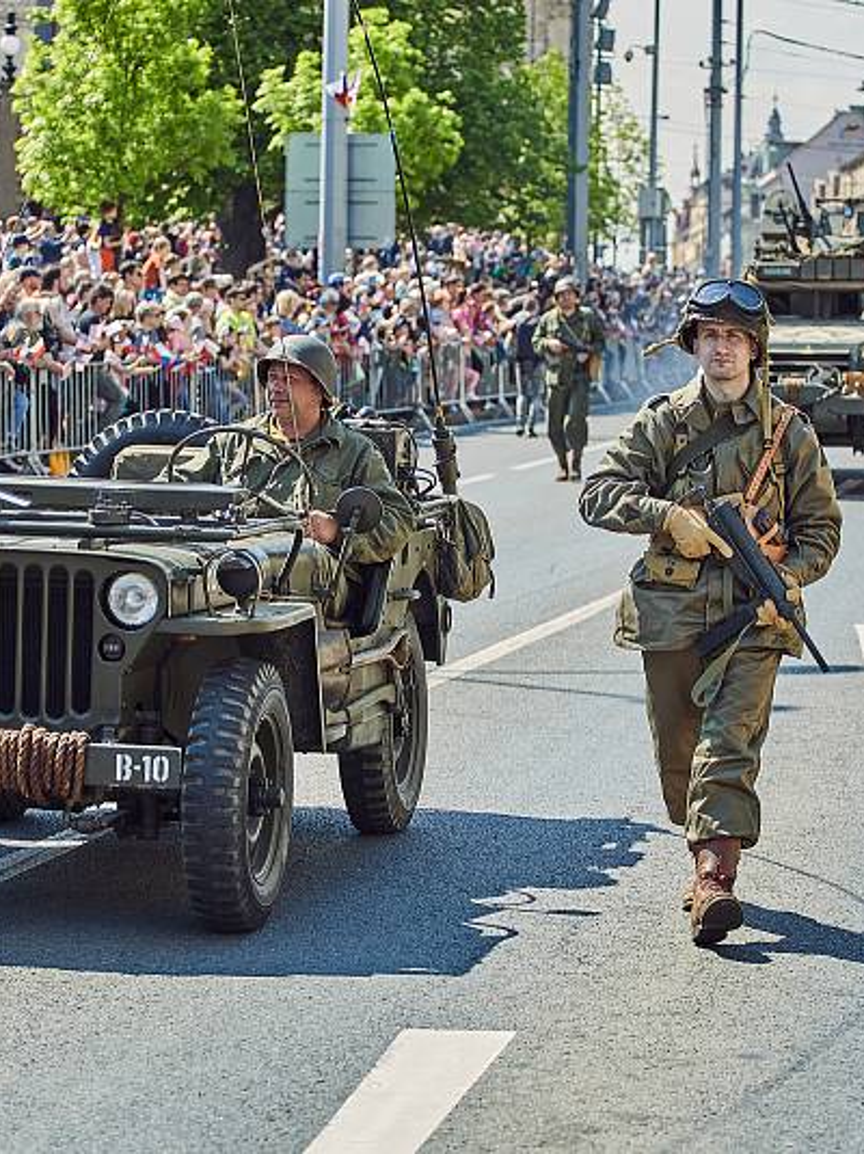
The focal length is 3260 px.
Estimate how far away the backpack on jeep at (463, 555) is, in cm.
1046.9
